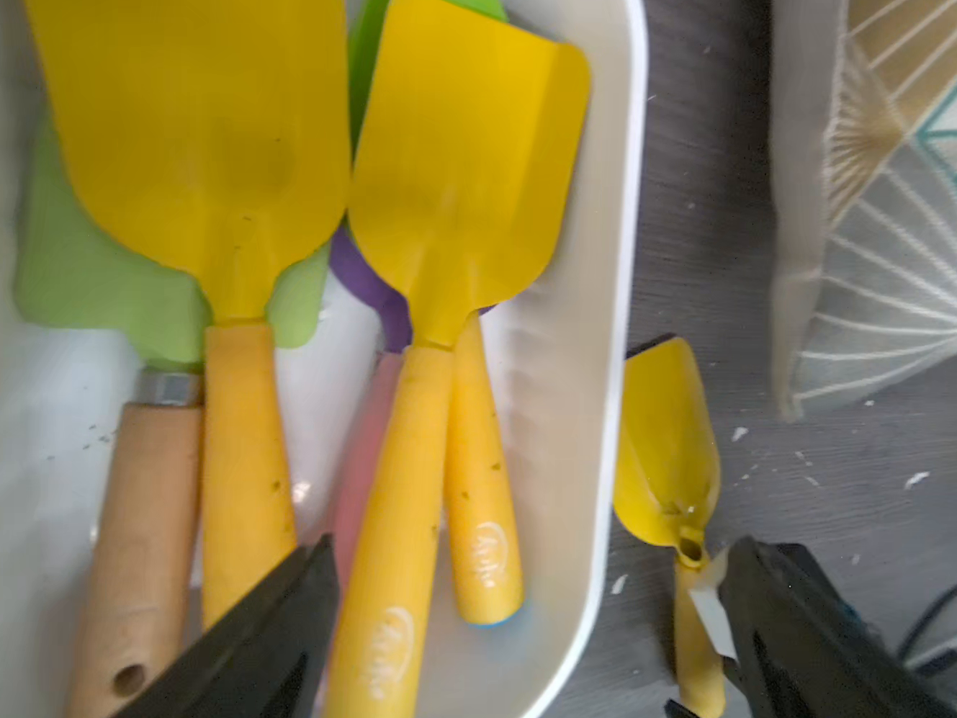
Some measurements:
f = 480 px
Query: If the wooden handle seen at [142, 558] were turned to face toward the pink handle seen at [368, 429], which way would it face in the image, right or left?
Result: Right.
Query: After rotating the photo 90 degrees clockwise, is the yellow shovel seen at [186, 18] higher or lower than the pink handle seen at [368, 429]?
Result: Higher.
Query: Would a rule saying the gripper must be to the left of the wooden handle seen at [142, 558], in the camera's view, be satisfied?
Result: No.
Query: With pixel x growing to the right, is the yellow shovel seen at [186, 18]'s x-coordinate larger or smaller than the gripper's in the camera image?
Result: Smaller.
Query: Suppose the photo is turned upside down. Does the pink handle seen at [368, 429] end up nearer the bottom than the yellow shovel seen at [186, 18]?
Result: No.
